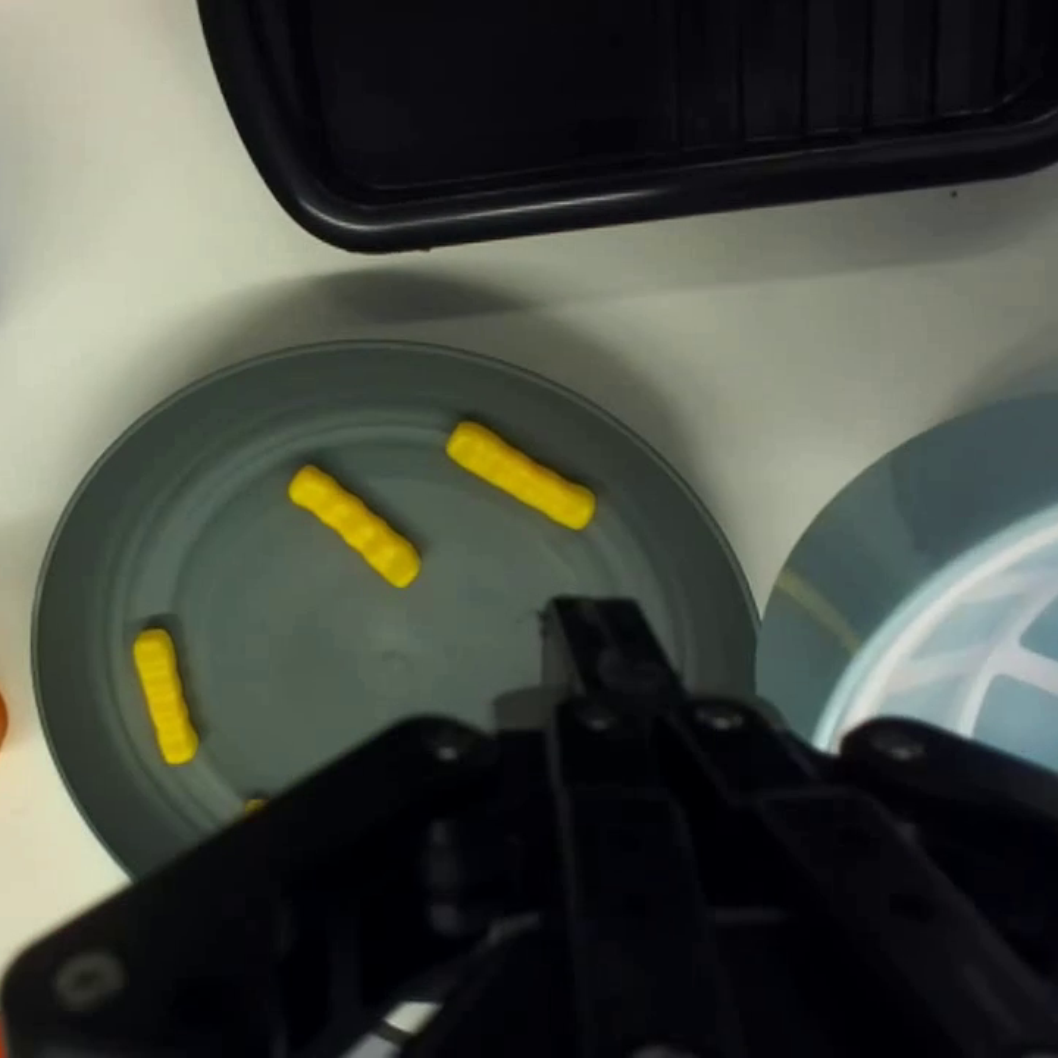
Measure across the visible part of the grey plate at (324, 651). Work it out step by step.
Actual size ≈ 23.2 cm
Edge pixels: (36, 665), (675, 473)
Apparent size = √((675 - 36)² + (665 - 473)²) = 667 px
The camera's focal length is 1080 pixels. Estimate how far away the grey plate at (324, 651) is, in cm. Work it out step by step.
Depth = focal length · actual size / apparent size = 1080 · 23.2 / 667 = 37.6 cm
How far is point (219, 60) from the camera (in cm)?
31.3
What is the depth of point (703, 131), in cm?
32.1
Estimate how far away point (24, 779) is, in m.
0.445
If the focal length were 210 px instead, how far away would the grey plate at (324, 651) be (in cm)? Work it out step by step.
Depth = focal length · actual size / apparent size = 210 · 23.2 / 667 = 7.3 cm
